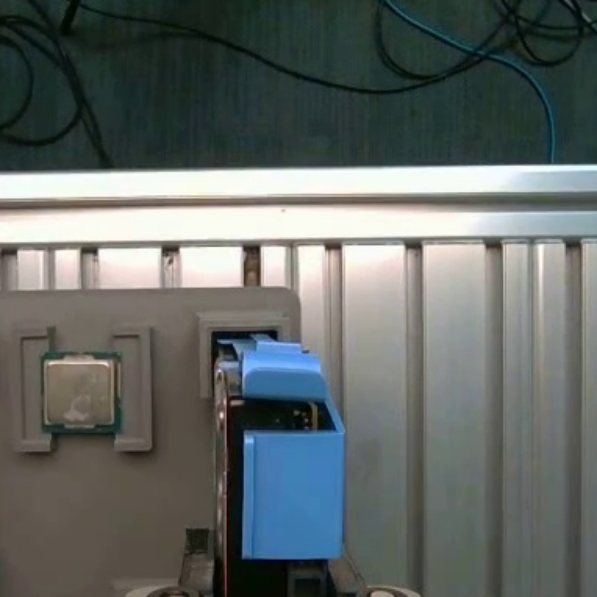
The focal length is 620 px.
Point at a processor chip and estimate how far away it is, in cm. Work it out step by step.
Position in the image: (82, 396)
Edge pixels: (81, 353), (81, 432)
Apparent size = 432 - 353 = 79 px
Physical size ≈ 3.6 cm
Distance from the camera = focal length × physical size / apparent size = 620 × 3.6 / 79 = 28.3 cm
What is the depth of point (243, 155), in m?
1.13
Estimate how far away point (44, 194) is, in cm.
30.3
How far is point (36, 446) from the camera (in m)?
0.29
